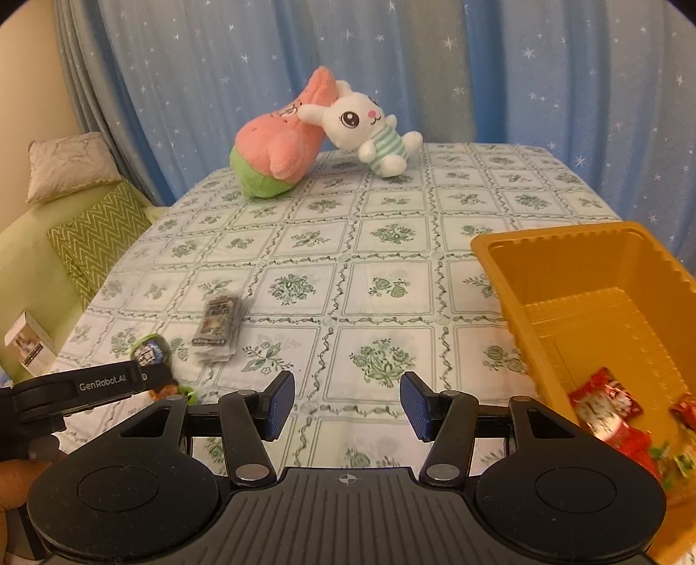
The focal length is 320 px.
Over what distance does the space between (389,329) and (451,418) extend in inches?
7.60

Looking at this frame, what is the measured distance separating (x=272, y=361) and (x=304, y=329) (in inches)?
1.63

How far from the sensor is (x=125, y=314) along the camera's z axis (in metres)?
0.350

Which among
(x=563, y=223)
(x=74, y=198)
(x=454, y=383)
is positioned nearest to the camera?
(x=454, y=383)

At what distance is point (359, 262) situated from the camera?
0.340 m

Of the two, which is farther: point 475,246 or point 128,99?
point 128,99

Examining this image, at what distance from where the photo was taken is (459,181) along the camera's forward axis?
0.449 metres

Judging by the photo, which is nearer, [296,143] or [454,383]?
[454,383]

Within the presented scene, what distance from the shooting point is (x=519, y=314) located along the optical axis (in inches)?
7.10

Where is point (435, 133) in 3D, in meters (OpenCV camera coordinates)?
(0.192, -0.363, 0.620)

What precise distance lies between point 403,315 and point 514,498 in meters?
0.236

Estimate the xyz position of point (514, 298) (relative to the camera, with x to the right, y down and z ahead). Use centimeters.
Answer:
(10.8, -0.2, 19.0)

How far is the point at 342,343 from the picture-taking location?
26.8 centimetres

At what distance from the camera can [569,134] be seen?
543 millimetres

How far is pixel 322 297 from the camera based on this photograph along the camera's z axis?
314 millimetres

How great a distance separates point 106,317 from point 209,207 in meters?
0.275

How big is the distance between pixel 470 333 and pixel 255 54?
0.864m

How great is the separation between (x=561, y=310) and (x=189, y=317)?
0.372m

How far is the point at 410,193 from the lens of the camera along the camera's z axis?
1.444ft

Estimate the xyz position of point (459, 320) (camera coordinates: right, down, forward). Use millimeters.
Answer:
(95, 17, 264)

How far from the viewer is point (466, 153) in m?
0.544

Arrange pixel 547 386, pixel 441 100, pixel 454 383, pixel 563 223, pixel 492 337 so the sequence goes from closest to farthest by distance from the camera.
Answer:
pixel 547 386
pixel 454 383
pixel 492 337
pixel 563 223
pixel 441 100
